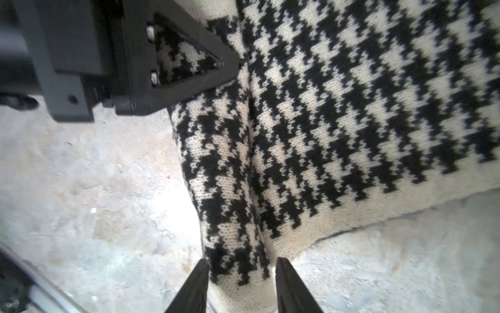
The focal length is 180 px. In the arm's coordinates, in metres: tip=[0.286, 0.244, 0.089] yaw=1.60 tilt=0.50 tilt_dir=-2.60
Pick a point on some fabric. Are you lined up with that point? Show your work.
Fabric: at (349, 132)
Spot straight below the gripper: (249, 252)
Offset right in the image ≈ 0.069 m
Offset up in the image ≈ 0.074 m
Image right, in the arm's axes = (cos(yaw), sin(yaw)) = (cos(1.60), sin(1.60)) = (-0.029, 1.000)
Image up, in the arm's axes = (-sin(yaw), cos(yaw)) = (-1.000, -0.029)
Move = offset right × image right + offset up × image up = 0.069 × (-0.029, 1.000) + 0.074 × (-1.000, -0.029) = (-0.076, 0.067) m
New position = tip + move = (0.286, 0.244) + (-0.076, 0.067) = (0.210, 0.311) m
Distance to move = √((-0.076)² + 0.067²) = 0.101 m
Lined up (within 0.02 m)? 0.101 ≥ 0.02, so no
